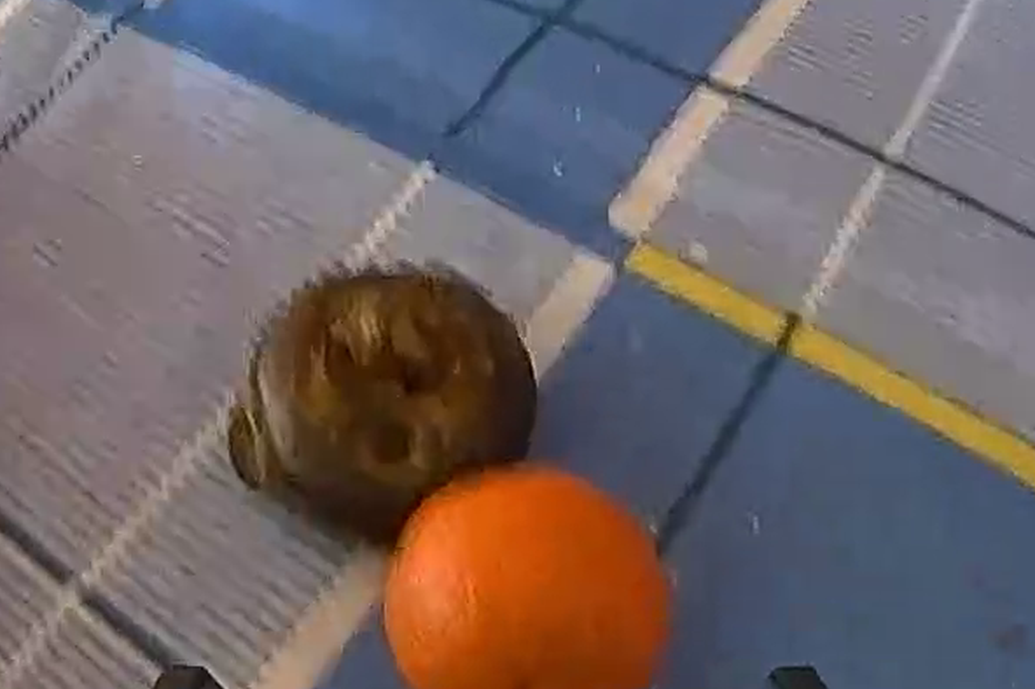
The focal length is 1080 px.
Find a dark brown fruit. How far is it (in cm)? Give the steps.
Location: (387, 387)
Edge pixels: (243, 479), (503, 315)
Span in pixels = sqrt((503 - 243)^2 + (479 - 315)^2) = 307 px
Physical span ≈ 5.0 cm
Depth = focal length * physical span / span in pixels = 1080 * 5.0 / 307 = 17.6 cm
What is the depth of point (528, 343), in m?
0.193
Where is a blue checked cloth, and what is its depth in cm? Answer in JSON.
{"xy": [941, 198], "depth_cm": 20.0}
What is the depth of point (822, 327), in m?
0.189
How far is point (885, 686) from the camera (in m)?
0.158
